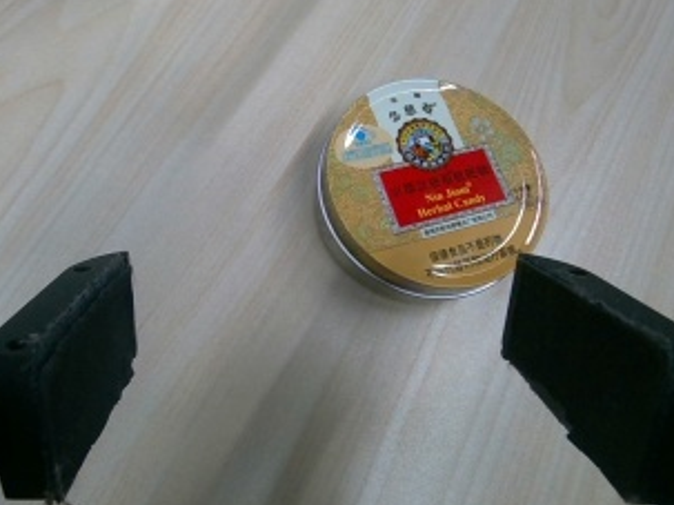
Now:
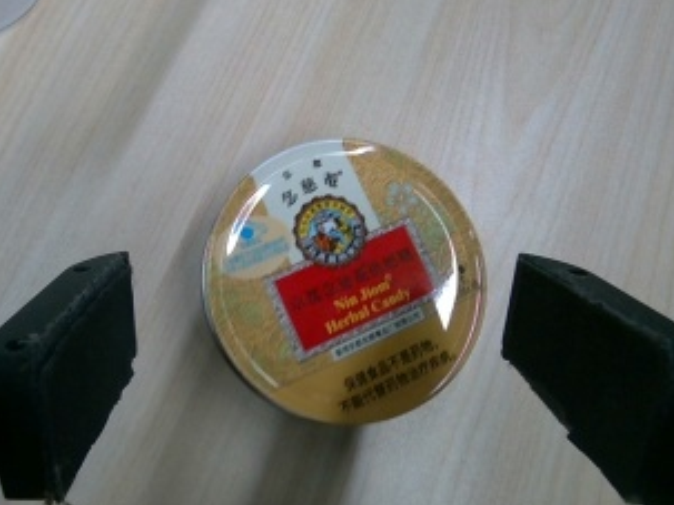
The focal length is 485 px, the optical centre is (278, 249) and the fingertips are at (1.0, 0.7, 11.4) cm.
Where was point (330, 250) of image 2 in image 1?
[424, 157]
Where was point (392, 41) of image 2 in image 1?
[473, 33]
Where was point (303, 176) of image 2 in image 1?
[406, 103]
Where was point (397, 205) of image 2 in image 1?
[478, 134]
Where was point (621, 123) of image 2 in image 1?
[662, 117]
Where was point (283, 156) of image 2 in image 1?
[391, 86]
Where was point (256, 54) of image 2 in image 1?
[364, 29]
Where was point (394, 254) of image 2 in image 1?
[474, 168]
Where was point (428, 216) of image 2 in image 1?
[502, 145]
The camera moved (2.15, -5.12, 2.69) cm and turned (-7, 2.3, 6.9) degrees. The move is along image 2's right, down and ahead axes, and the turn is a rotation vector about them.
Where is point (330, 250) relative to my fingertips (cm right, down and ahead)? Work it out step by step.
Match in image 1: (424, 157)
Lens distortion: small
With the camera's turn undone = (424, 157) rotated by (7, -2.3, -6.9) degrees = (392, 79)
Shift in y = 79 − 250 = -171 px
Pixels from centre = 79 − 249 = -170 px
Depth = (focal length × move down − pixels from centre × move ahead) / shift = (485 × (-5.12) − (-170) × 2.69) / (-171) = (-2483.2 − (-457.3)) / (-171) = -2025.9 / (-171) = 11.8 cm
Right of the camera = (x − centre x) × depth / focal length = (330 − 278) × 11.8 / 485 = 1.3 cm
Down from the camera = (y − centre y) × depth / focal length = (250 − 249) × 11.8 / 485 = 0.0 cm
Offset = (right, down, depth) − fingertips = (1.3, 0.0, 11.8) − (1.0, 0.7, 11.4) = (0.3, -0.7, 0.4) cm
Between the fingers? maybe
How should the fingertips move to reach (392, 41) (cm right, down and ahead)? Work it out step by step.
Match in image 1: (473, 33)
Lens distortion: small
With the camera's turn undone = (473, 33) rotated by (7, -2.3, -6.9) degrees = (431, -61)
Shift in y = -61 − 41 = -102 px
Pixels from centre = -61 − 249 = -310 px
Depth = (focal length × move down − pixels from centre × move ahead) / shift = (485 × (-5.12) − (-310) × 2.69) / (-102) = (-2483.2 − (-833.9)) / (-102) = -1649.3 / (-102) = 16.2 cm
Right of the camera = (x − centre x) × depth / focal length = (392 − 278) × 16.2 / 485 = 3.8 cm
Down from the camera = (y − centre y) × depth / focal length = (41 − 249) × 16.2 / 485 = -6.9 cm
Offset = (right, down, depth) − fingertips = (3.8, -6.9, 16.2) − (1.0, 0.7, 11.4) = (2.8, -7.6, 4.8) cm
Between the fingers? no
